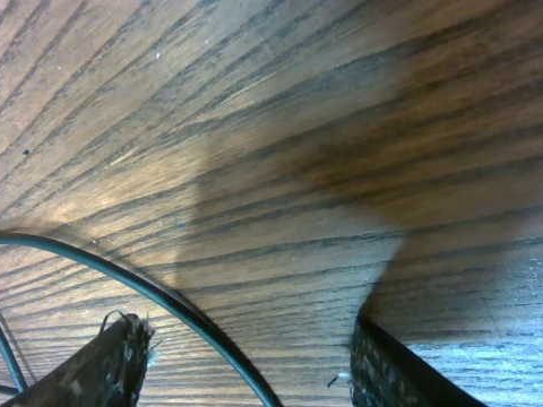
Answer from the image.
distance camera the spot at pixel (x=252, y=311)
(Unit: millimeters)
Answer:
107mm
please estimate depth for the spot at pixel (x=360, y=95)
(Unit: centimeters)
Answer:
7.0cm
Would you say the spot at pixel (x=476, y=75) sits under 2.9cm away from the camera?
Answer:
No
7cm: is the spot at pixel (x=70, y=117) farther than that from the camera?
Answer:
Yes
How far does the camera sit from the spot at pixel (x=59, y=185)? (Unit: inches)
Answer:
4.4in
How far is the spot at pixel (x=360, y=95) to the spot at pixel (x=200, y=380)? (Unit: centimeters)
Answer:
11.4cm
